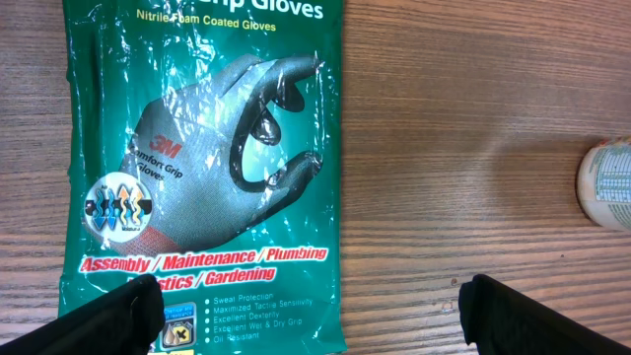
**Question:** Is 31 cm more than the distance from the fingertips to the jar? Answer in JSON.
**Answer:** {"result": true}

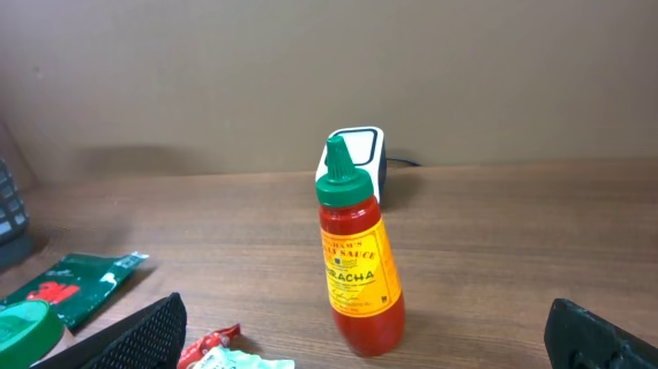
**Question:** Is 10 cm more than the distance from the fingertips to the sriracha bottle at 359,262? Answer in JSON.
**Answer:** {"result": false}

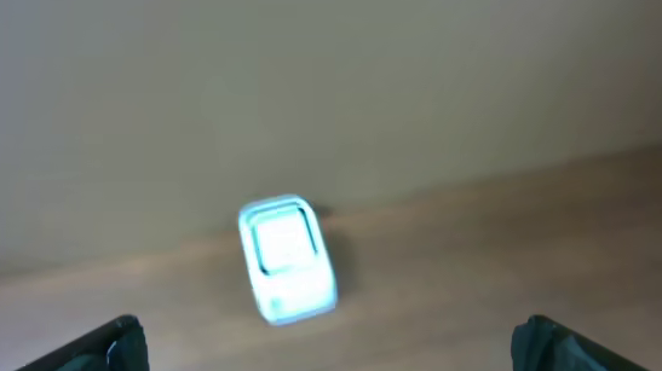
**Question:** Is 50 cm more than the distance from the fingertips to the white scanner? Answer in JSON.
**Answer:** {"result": true}

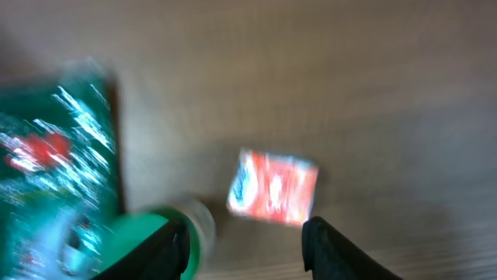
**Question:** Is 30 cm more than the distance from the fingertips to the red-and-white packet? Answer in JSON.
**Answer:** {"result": true}

